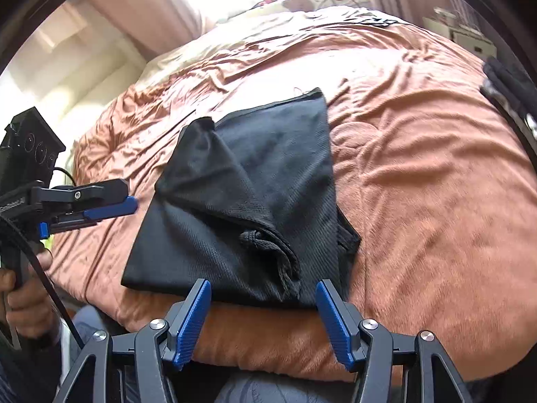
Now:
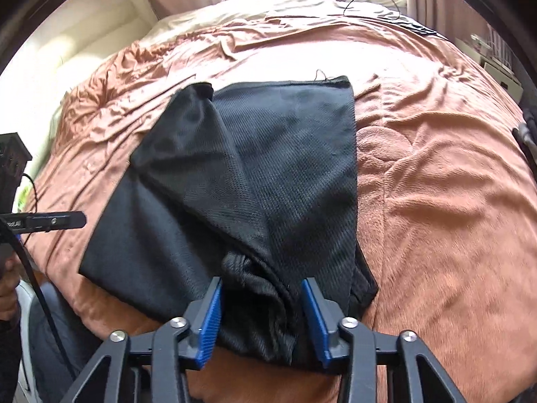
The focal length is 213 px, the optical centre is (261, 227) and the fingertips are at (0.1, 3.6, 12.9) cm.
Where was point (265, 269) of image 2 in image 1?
[271, 235]
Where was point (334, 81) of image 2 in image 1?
[309, 95]
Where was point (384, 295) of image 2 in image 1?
[369, 245]
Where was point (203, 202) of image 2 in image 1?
[221, 205]
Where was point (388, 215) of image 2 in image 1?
[363, 187]
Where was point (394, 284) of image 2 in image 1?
[376, 235]
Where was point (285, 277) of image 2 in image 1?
[286, 240]
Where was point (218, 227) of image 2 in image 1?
[235, 216]
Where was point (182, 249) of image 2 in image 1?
[209, 240]
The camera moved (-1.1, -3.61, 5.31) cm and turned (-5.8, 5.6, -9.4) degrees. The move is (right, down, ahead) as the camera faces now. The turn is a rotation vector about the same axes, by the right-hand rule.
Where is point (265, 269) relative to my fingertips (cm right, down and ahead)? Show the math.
Match in image 1: (271, 235)
Lens distortion: small
Corrected for the turn = (271, 235) rotated by (5.8, -5.6, 9.4) degrees = (251, 213)
Disparity in y = 213 - 269 = -56 px
Pixels from centre = 213 - 227 = -14 px
Depth = (focal length * move down - pixels from centre * move ahead) / disparity = (213 * (-3.61) - (-14) * 5.31) / (-56) = (-768.93 - (-74.34)) / (-56) = -694.59 / (-56) = 12.4 cm
Right of the camera = (x - centre x) * depth / focal length = (265 - 261) * 12.4 / 213 = 0.2 cm
Down from the camera = (y - centre y) * depth / focal length = (269 - 227) * 12.4 / 213 = 2.4 cm
Offset = (right, down, depth) - fingertips = (0.2, 2.4, 12.4) - (0.1, 3.6, 12.9) = (0.1, -1.2, -0.5) cm
Is that point where the fingertips would close? maybe
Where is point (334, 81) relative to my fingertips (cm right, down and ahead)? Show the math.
Match in image 1: (309, 95)
Lens distortion: too large to triangulate
Depth: about 21.4 cm
Right of the camera: about 9.4 cm
Down from the camera: about -18.7 cm
Offset = (right, down, depth) - fingertips = (9.4, -18.7, 21.4) - (0.1, 3.6, 12.9) = (9.3, -22.3, 8.5) cm
Is that point where the fingertips would close? no
